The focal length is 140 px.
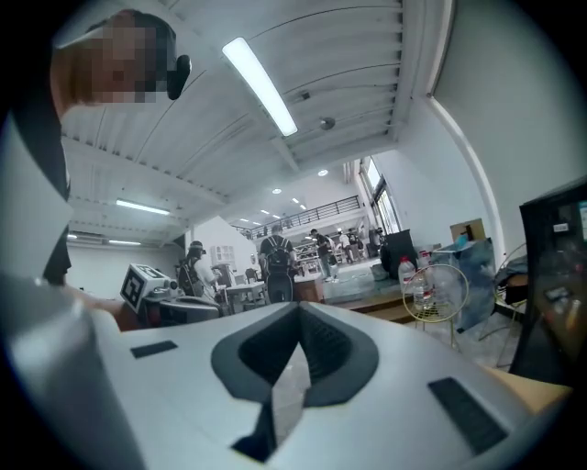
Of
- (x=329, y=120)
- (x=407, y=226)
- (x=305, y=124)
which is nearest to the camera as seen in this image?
(x=329, y=120)

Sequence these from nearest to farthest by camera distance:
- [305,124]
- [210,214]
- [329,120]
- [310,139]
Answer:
[329,120] < [305,124] < [310,139] < [210,214]

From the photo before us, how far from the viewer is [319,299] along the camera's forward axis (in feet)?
6.790

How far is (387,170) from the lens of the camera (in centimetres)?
295.3

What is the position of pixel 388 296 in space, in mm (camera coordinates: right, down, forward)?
(1405, 1003, 1812)

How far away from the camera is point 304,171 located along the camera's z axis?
2.586 metres

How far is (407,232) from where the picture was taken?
218.8cm

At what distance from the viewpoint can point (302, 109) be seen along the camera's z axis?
1483 millimetres

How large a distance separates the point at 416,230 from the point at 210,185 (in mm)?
4468

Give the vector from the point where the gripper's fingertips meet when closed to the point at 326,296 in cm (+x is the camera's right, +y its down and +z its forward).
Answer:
(52.6, 114.6, 229.9)

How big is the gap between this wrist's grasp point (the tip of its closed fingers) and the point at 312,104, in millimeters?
2189

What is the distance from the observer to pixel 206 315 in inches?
6.55

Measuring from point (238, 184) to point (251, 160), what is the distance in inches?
31.40

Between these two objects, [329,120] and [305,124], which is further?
[305,124]

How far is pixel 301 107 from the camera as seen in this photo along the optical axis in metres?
1.451

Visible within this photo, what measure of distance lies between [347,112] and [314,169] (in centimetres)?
116.1

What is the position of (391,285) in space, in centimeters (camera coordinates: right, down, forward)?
(164.0, 92.5, 208.1)

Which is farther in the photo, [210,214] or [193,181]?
[210,214]

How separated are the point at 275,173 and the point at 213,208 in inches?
75.50

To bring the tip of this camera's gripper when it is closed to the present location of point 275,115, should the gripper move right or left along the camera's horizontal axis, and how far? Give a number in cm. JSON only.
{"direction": "left", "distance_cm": 23.3}

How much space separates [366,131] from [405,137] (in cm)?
70.4

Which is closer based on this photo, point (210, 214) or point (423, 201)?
point (423, 201)

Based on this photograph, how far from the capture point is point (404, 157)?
1999mm

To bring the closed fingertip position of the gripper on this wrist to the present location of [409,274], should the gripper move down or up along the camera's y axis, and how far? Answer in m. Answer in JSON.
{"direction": "down", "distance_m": 0.574}

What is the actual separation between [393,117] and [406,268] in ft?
8.156

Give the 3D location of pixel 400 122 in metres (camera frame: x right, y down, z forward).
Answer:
(1.681, -1.812, 1.586)

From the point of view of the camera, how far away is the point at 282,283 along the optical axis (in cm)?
164.4
